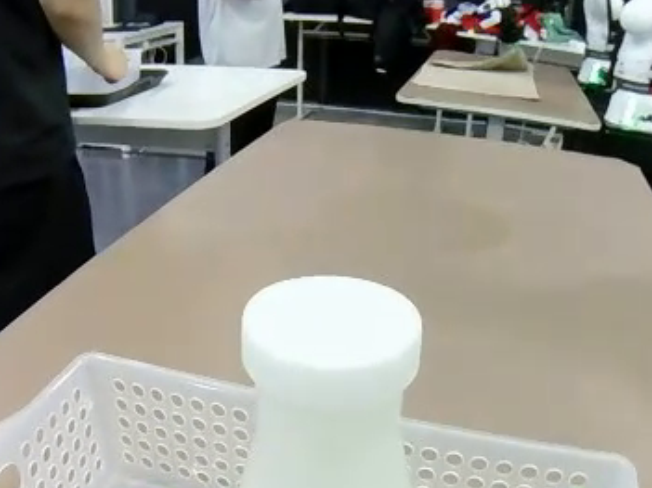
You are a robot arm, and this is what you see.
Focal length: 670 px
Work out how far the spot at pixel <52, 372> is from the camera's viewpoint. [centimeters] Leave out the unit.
45.3
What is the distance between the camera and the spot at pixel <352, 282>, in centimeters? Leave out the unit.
20.2
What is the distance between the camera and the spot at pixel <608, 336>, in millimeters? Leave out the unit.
518
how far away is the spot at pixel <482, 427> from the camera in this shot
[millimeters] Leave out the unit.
410
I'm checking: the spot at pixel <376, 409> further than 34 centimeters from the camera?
No.
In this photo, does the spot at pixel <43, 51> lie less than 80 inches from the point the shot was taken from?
Yes.
